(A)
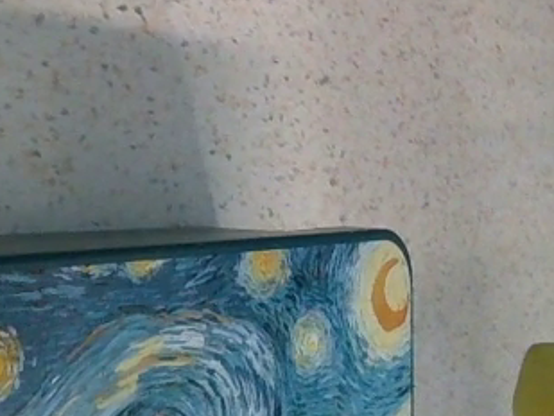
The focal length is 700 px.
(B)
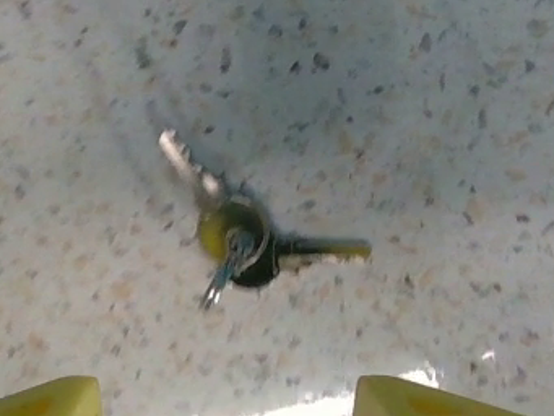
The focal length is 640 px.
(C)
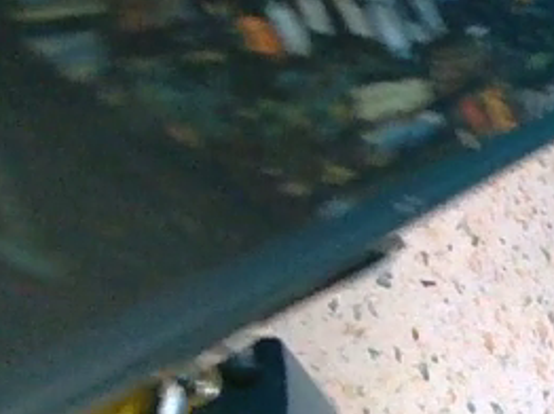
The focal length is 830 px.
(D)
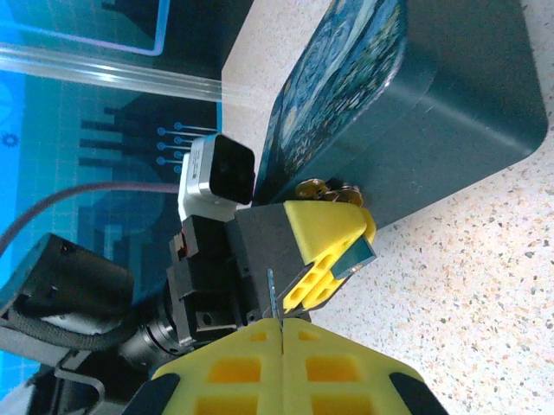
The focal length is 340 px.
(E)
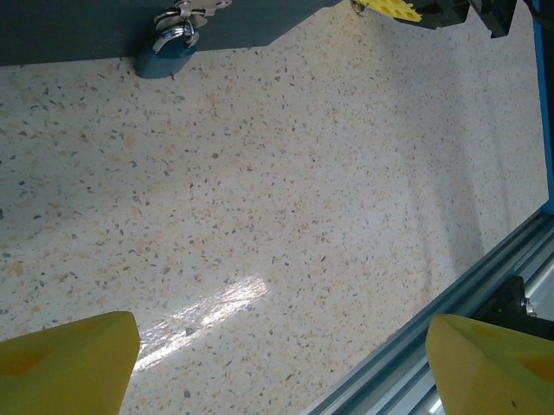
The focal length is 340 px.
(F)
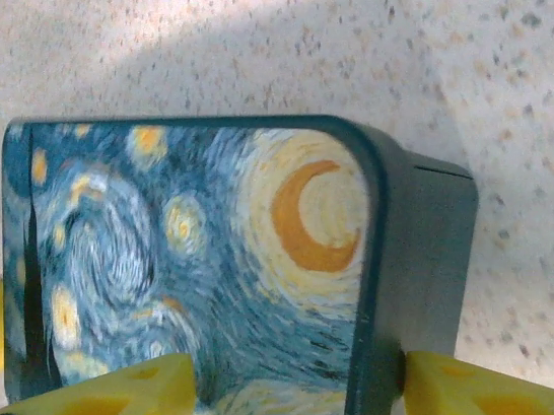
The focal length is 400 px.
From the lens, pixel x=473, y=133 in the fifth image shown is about 38.1 centimeters away.
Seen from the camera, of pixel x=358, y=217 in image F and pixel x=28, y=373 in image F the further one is pixel x=28, y=373 in image F.
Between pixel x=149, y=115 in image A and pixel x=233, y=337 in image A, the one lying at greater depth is pixel x=149, y=115 in image A.
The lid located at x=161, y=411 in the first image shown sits 13.9 centimeters from the camera.
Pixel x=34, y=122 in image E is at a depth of 14.8 centimeters.
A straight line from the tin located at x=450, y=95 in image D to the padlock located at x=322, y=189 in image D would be 7.3 centimeters long.
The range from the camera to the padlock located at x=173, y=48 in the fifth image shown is 15.4 centimeters.
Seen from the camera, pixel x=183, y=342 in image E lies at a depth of 18.8 centimeters.
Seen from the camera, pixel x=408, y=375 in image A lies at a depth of 21.0 centimeters.
